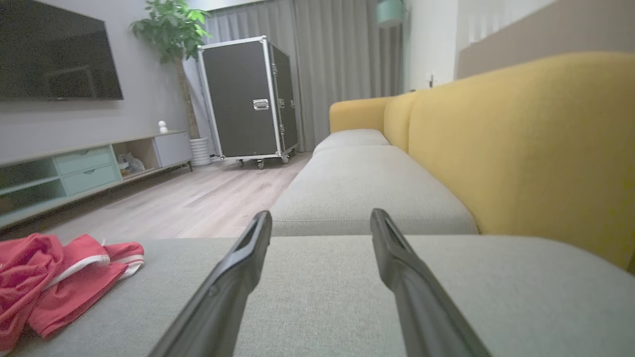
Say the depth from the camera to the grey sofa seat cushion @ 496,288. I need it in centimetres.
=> 28.9
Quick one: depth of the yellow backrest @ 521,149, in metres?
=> 0.480
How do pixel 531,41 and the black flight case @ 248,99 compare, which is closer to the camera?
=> pixel 531,41
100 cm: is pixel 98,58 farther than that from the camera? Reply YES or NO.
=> YES
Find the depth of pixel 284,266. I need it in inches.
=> 14.2
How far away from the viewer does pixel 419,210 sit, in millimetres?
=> 598
